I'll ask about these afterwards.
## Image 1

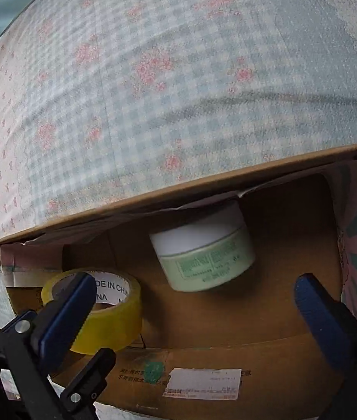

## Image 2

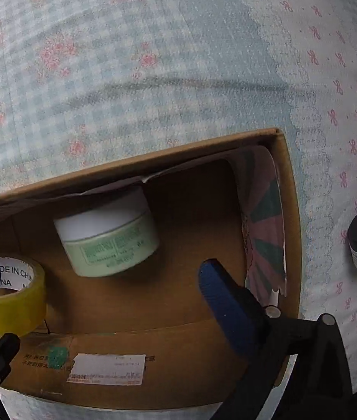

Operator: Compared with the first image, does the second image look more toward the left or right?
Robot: right
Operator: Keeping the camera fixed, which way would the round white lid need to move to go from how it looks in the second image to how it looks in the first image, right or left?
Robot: right
